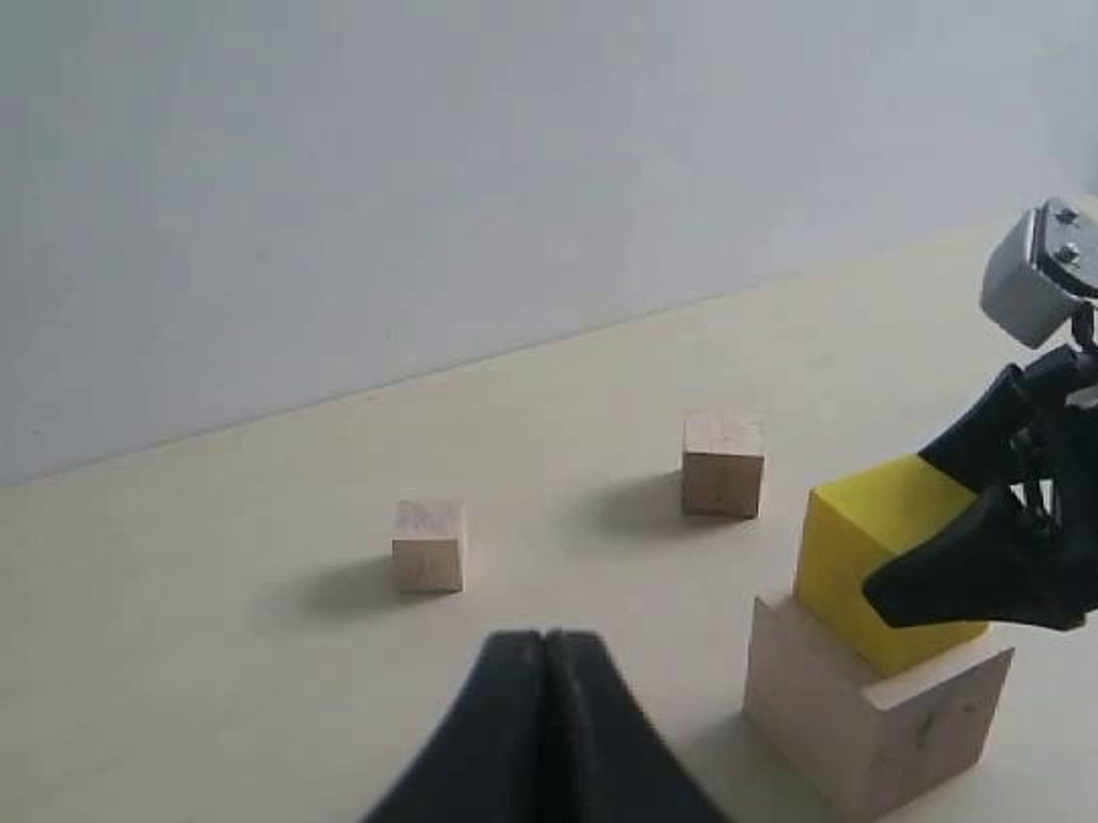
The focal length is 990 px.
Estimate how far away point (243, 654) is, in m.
0.554
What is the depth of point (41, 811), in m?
0.473
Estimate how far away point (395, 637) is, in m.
0.561
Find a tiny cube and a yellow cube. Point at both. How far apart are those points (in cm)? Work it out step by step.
Tiny cube: pixel (427, 530), depth ≈ 57.5 cm
Yellow cube: pixel (876, 514), depth ≈ 40.6 cm
Gap across the image ≈ 20.3 cm
Depth gap = 57.5 − 40.6 = 16.9 cm
Total distance = √(gap across the image² + depth gap²) = √(20.3² + 16.9²) = 26.4 cm
